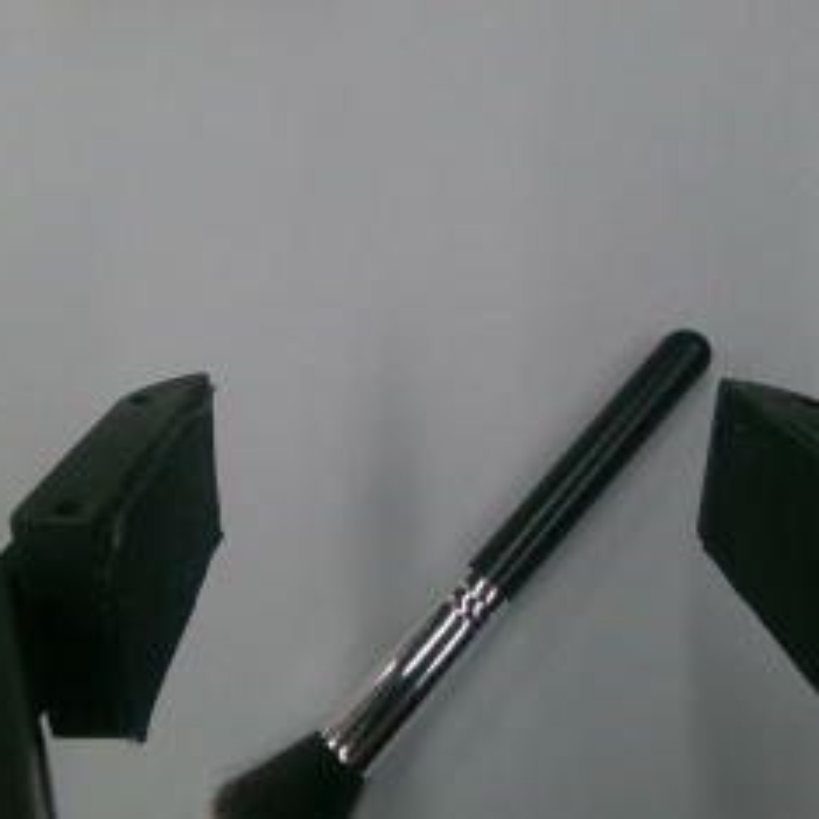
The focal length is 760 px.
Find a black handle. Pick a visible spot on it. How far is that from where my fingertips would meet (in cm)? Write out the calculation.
Where the fingertips would meet: at (453, 433), depth ≈ 11.2 cm
Black handle: at (512, 558), depth ≈ 16.1 cm
Forward = object depth - fingertip depth = 16.1 - 11.2 = 4.9 cm
Right of the fingertips ≈ 1.7 cm
Down from the fingertips ≈ 2.7 cm
Straight-line distance = √(forward² + right² + down²) = √(4.9² + 1.7² + 2.7²) = 5.8 cm
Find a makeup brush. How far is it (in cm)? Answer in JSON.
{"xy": [285, 803], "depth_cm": 15.0}
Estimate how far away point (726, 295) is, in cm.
18.3
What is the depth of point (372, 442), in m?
0.181
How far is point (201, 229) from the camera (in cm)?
19.8
